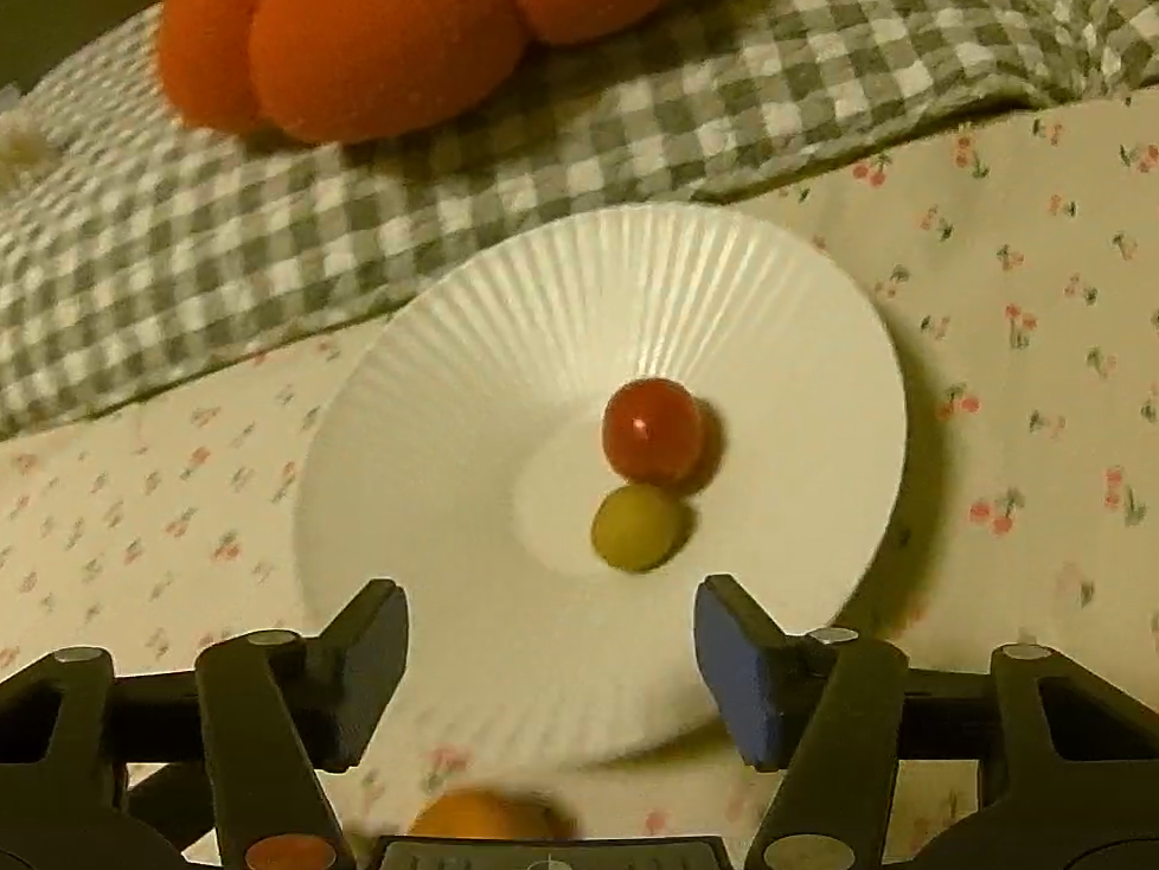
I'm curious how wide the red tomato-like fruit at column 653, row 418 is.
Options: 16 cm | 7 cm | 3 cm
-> 3 cm
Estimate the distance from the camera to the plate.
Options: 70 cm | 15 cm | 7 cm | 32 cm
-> 32 cm
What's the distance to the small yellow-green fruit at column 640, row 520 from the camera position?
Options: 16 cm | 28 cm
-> 28 cm
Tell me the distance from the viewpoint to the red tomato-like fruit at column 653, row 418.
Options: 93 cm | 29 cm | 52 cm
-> 29 cm
